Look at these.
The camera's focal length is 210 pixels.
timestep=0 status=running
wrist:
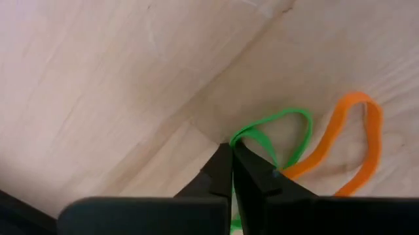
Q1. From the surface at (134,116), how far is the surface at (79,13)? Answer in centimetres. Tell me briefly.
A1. Roughly 4.9 cm.

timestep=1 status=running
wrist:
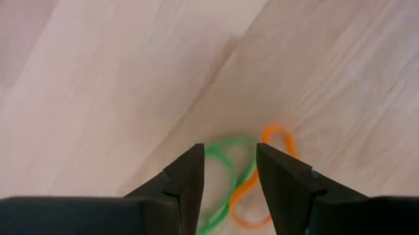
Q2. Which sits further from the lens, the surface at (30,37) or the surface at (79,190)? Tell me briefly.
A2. The surface at (79,190) is more distant.

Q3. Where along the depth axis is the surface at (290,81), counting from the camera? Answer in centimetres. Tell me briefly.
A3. That's 12.9 cm.

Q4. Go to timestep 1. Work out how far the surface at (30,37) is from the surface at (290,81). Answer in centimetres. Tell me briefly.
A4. Roughly 15.1 cm in a straight line.

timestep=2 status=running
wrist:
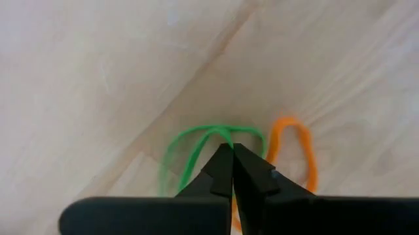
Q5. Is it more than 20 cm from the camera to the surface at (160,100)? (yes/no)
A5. No

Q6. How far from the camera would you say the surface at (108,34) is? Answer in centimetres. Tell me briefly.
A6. I'd estimate 9.4 cm.

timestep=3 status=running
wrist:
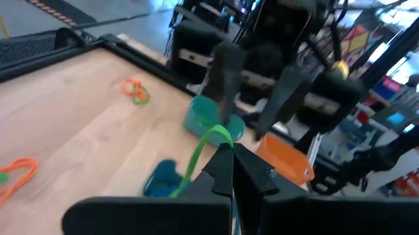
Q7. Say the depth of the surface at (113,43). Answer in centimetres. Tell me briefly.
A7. That's 65.4 cm.

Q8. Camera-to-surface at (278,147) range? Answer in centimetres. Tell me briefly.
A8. It's about 62.4 cm away.

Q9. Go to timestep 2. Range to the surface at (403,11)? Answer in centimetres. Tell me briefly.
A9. Roughly 9.8 cm.

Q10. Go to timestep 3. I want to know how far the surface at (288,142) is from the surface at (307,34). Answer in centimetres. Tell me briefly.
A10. The distance is about 61.6 cm.

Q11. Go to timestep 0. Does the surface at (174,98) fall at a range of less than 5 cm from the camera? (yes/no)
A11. No

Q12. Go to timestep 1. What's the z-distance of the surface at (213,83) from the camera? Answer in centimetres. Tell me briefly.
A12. Somewhere near 12.7 cm.

